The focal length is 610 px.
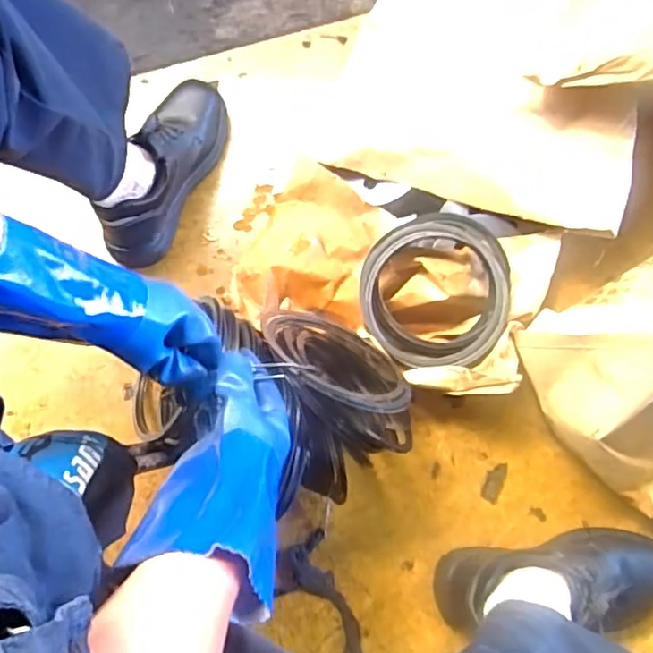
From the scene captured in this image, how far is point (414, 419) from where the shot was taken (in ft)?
2.491

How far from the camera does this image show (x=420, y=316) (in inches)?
30.37

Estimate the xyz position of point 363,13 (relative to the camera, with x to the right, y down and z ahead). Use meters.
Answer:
(0.054, -0.452, 0.881)

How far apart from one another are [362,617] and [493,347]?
350 mm

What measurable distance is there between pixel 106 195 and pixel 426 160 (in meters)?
0.391

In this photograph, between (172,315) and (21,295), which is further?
(172,315)

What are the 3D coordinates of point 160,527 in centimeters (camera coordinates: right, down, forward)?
(-11.0, 13.3, 40.4)

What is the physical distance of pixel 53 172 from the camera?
611 mm

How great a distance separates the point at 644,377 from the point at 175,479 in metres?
0.462

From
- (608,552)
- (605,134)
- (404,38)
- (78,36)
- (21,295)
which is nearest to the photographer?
(21,295)

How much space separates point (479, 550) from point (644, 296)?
1.128 ft

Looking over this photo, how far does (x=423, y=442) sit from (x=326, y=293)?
0.726ft

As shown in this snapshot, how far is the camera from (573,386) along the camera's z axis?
2.212 ft

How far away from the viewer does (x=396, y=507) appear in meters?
0.735

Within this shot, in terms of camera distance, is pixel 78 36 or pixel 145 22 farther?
pixel 145 22

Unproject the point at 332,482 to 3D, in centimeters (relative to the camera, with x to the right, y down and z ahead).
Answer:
(0.6, 17.1, 66.7)

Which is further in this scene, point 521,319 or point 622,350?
point 521,319

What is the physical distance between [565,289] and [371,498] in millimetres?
367

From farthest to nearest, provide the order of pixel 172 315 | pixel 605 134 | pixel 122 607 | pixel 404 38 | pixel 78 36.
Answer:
pixel 404 38, pixel 605 134, pixel 78 36, pixel 172 315, pixel 122 607

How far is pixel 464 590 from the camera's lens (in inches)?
25.54

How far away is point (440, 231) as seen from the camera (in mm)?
735

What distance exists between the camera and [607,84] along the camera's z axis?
27.58 inches

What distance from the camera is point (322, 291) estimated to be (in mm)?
778
